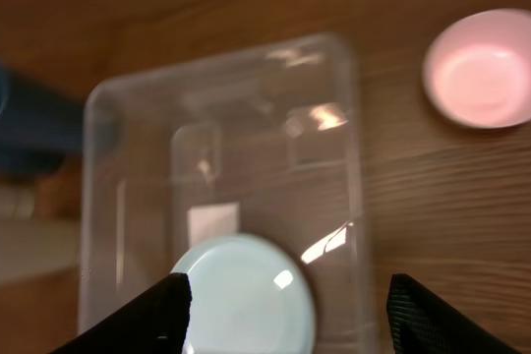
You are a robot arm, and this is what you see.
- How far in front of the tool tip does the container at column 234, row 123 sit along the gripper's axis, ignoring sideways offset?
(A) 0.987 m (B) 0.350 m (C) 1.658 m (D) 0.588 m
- (B)
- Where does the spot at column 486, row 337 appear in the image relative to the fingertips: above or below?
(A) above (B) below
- (B)
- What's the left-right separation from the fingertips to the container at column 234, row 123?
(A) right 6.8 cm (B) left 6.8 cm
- (B)
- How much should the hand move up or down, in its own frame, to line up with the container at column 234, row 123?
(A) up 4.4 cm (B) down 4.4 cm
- (B)
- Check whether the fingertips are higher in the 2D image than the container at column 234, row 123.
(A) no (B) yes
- (A)
